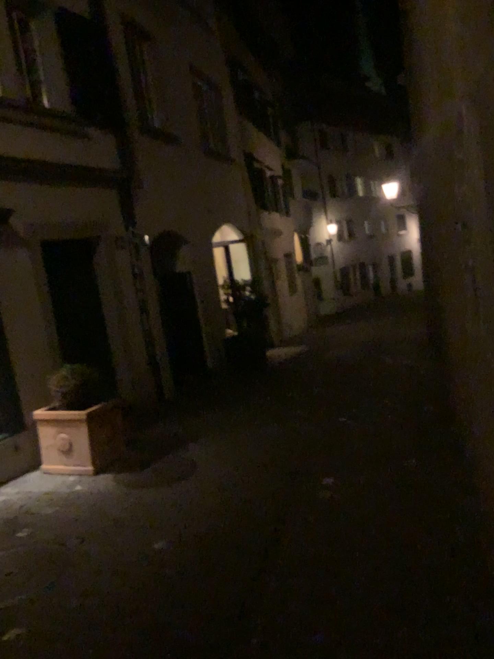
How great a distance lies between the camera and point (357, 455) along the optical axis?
4.49 metres

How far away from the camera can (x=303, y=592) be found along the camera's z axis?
8.88 feet

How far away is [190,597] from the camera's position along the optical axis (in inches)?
109

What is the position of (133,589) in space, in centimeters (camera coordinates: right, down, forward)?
(-59, 140, 291)

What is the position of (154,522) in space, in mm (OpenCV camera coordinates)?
(-613, 1342, 3711)

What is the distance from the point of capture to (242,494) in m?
4.03

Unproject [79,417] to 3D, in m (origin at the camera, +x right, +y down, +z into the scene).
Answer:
(-1.43, 0.81, 4.76)

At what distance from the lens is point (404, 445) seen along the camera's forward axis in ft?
14.9

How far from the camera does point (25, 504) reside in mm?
4281

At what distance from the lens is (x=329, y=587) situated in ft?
8.89

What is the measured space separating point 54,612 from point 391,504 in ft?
6.67

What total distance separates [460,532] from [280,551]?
984 millimetres

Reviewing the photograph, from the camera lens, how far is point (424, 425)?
4.95 m

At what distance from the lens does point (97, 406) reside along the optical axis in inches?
193
